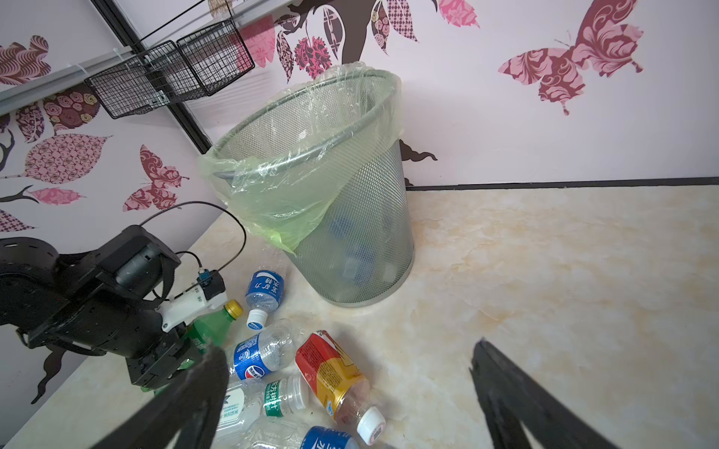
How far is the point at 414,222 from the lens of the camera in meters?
0.525

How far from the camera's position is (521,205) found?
0.466m

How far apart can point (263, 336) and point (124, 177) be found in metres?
0.600

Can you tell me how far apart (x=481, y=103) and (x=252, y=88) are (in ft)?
1.752

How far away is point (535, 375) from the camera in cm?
29.0

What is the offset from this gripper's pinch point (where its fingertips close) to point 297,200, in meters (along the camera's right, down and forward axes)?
(-0.052, -0.063, 0.164)

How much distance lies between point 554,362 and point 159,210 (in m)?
0.921

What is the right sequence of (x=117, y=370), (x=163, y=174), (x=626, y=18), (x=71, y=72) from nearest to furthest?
(x=626, y=18) < (x=117, y=370) < (x=71, y=72) < (x=163, y=174)

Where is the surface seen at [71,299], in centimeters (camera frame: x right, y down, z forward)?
(-29.2, 8.6, 26.4)

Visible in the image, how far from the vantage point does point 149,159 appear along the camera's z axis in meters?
0.707

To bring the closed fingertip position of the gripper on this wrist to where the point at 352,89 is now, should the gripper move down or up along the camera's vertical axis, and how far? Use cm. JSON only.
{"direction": "up", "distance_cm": 23.7}

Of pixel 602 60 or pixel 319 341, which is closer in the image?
pixel 319 341

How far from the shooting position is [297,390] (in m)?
0.330

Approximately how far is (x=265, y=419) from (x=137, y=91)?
79.0cm

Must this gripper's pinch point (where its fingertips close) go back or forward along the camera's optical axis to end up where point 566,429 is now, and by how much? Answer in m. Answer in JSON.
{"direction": "back", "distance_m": 0.038}

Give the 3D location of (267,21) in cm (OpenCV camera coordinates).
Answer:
(-16.7, -37.1, 52.1)

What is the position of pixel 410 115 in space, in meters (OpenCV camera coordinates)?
(0.134, -0.200, 0.545)

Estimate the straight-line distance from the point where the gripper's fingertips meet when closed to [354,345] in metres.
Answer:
0.321

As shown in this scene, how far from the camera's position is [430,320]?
0.373m

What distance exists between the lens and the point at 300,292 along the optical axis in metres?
0.492

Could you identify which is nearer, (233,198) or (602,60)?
(233,198)

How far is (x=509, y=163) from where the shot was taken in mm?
522

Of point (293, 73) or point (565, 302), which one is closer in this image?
point (565, 302)

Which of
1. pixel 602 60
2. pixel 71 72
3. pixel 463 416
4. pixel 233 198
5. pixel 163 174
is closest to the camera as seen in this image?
pixel 233 198

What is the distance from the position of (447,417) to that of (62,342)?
43.6 centimetres

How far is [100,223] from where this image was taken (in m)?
0.622

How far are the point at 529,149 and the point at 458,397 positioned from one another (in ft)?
1.438
